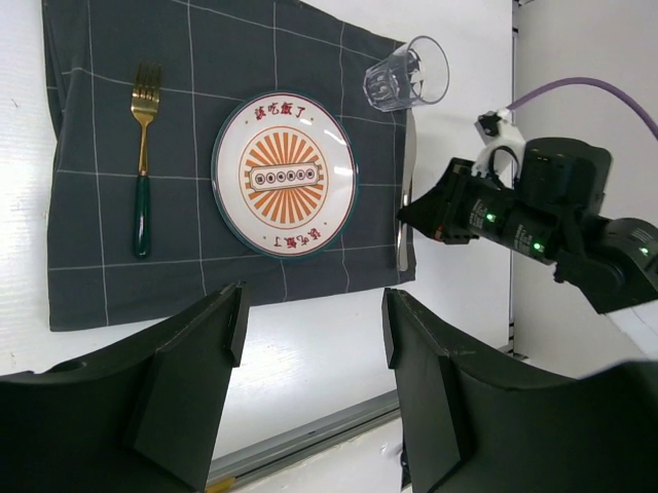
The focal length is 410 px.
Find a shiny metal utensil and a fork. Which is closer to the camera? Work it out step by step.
Shiny metal utensil: at (409, 144), depth ≈ 61.8 cm
Fork: at (145, 103), depth ≈ 39.7 cm
Comparison: 39.7 < 61.8
Closer: fork
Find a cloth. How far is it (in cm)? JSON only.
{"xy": [224, 51], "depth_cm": 44.0}
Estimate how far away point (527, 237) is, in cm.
40.8
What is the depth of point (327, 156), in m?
0.528
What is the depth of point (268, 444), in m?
0.514
